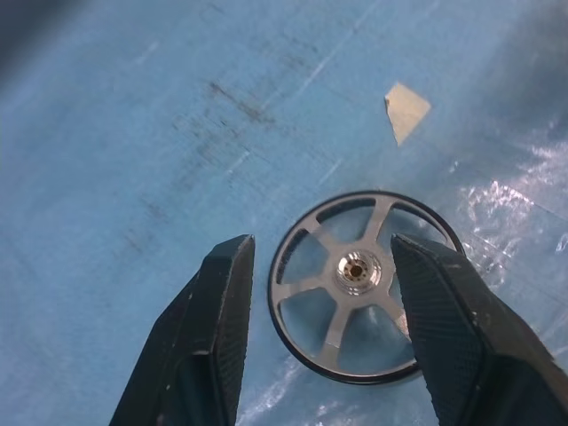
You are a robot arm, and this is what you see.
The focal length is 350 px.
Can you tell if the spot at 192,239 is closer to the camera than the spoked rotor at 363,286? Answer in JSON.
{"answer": false}
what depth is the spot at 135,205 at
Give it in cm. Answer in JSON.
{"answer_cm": 23.0}
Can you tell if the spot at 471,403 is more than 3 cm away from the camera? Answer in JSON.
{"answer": true}
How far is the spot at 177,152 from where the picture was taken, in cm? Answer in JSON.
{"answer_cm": 23.2}
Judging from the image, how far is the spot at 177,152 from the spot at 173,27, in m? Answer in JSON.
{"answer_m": 0.109}
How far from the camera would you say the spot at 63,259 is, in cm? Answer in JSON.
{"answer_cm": 23.4}
